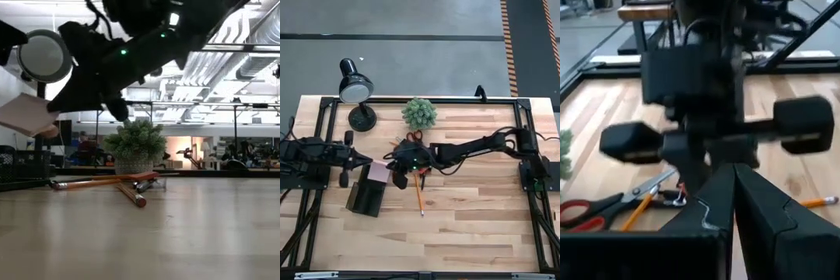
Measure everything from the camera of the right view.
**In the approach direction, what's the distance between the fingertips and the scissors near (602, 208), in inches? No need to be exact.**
8

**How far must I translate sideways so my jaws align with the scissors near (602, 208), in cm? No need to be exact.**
15 left

